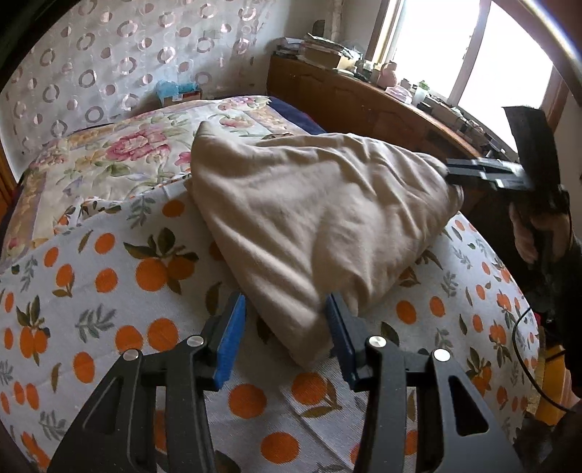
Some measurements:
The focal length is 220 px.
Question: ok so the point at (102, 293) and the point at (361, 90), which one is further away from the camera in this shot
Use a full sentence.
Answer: As for the point at (102, 293) and the point at (361, 90), the farther away is the point at (361, 90).

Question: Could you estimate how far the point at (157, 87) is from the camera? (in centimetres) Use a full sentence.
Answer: The estimated depth of the point at (157, 87) from the camera is 118.7 cm.

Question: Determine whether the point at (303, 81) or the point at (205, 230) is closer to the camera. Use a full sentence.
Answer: Of the two, the point at (303, 81) and the point at (205, 230), the one nearest the camera is the point at (205, 230).

